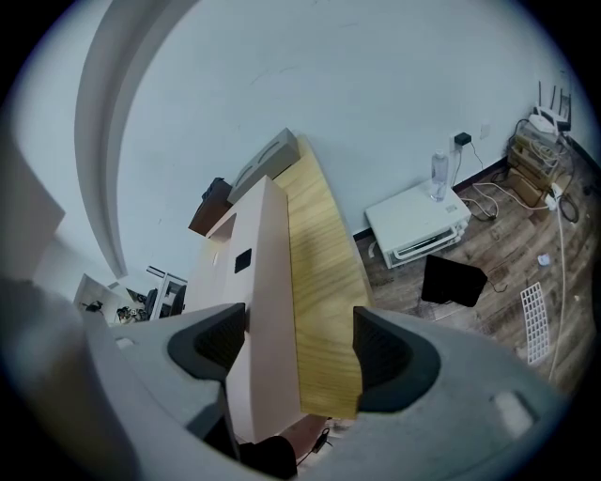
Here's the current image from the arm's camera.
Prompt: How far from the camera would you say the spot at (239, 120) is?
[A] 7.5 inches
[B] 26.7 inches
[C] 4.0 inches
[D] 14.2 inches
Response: [D] 14.2 inches

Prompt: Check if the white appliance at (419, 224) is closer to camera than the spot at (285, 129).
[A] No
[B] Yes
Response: [A] No

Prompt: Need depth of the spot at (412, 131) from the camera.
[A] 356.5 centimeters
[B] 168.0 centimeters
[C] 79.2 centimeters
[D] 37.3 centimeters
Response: [D] 37.3 centimeters

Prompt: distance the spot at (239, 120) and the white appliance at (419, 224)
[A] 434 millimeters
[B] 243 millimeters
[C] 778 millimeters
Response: [C] 778 millimeters

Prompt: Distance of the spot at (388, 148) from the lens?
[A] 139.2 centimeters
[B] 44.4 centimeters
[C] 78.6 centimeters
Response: [B] 44.4 centimeters

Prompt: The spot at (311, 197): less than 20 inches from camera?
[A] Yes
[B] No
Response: [A] Yes

